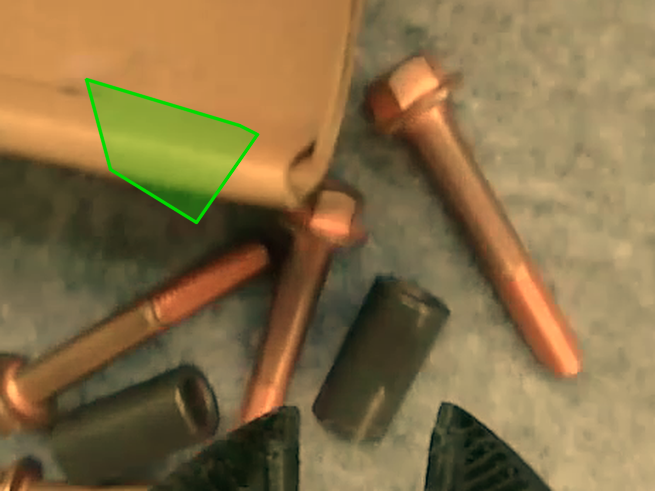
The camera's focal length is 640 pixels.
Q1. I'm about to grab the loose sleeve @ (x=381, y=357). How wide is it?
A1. 1.7 cm

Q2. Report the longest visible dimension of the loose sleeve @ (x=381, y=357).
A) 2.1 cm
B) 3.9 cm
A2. B

